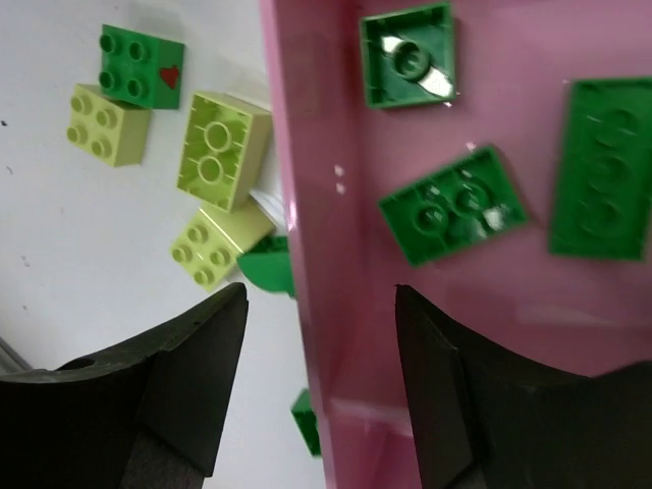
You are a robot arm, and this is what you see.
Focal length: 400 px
Prompt: distance from camera to the pink bin at column 336, row 102? Round it. Don't use digits.
Response: fourteen centimetres

Prompt: So how much further back is point column 218, row 265 than point column 384, row 73, then? Round it. Don't use digits.
Response: five centimetres

Prompt: Can you tell how far point column 348, row 249 is from the camera? Round it. Don't use digits.
Response: sixteen centimetres

Prompt: Looking at this photo, would you say point column 637, row 421 is nearer to the camera than point column 481, row 234? (Y/N)
Response: Y

Prompt: Can you tell how far point column 547, row 281 is from the camera? Round it. Don't use digits.
Response: seventeen centimetres

Prompt: distance point column 348, row 249 and the pink bin at column 336, row 102
Round it. Don't use digits.
Response: six centimetres

Prompt: what's the real distance point column 637, row 421 to point column 481, row 234
Round it. Don't use digits.
Response: twelve centimetres

Prompt: Please report the distance between the lens and point column 545, row 219. Round it. Don't use digits.
Response: sixteen centimetres

